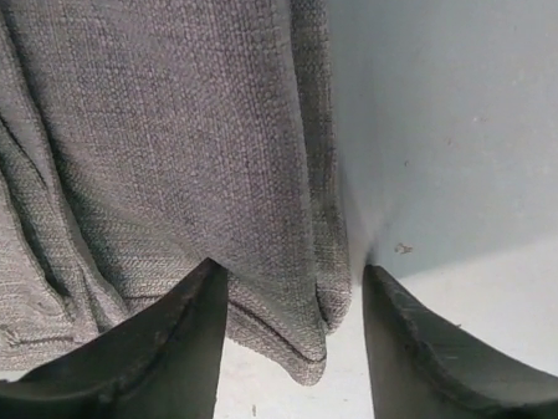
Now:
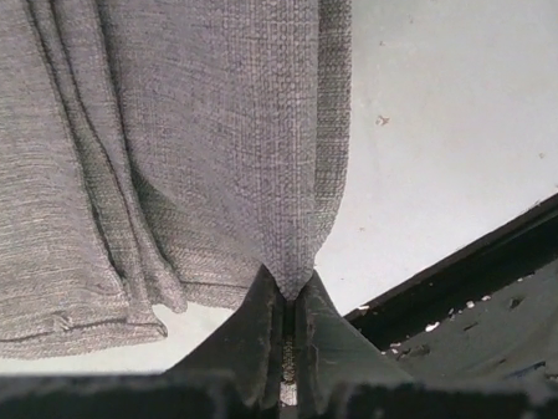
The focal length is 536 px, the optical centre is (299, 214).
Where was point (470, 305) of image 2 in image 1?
out of view
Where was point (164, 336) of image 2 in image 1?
hidden
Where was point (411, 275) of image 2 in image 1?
hidden
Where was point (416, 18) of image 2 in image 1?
[456, 139]
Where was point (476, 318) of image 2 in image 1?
out of view
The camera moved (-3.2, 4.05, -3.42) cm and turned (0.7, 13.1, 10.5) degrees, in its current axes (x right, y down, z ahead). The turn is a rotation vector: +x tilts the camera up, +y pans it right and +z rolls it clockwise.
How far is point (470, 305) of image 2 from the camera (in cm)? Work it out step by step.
Match in image 1: out of view, so can't triangulate
Depth by eye: about 23.6 cm
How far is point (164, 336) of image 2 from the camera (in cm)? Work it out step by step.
Match in image 1: hidden, so can't triangulate
Depth by eye: about 21.6 cm
